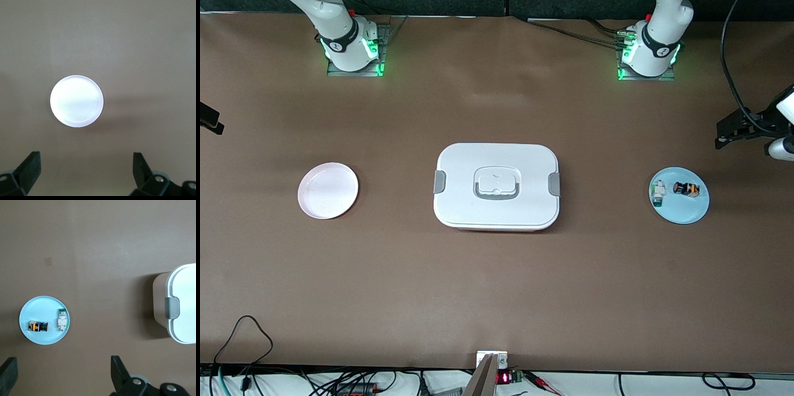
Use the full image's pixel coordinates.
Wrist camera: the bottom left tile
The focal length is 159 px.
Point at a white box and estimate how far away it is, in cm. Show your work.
Position in the image: (188, 302)
Edge pixels: (178, 266), (178, 342)
Span in pixels = 342 - 266 = 76 px
True span ~ 22.6 cm
Distance = focal length * true span / span in pixels = 159 * 22.6 / 76 = 47.3 cm
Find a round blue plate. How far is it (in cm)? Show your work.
Position in the image: (43, 308)
Edge pixels: (18, 320), (70, 320)
Span in pixels = 70 - 18 = 52 px
True span ~ 18.8 cm
Distance = focal length * true span / span in pixels = 159 * 18.8 / 52 = 57.5 cm
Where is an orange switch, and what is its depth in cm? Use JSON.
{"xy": [38, 327], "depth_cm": 57.0}
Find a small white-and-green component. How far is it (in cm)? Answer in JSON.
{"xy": [61, 320], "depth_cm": 56.8}
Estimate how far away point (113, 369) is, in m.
0.140
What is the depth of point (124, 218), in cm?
56.4
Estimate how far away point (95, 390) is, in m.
0.645
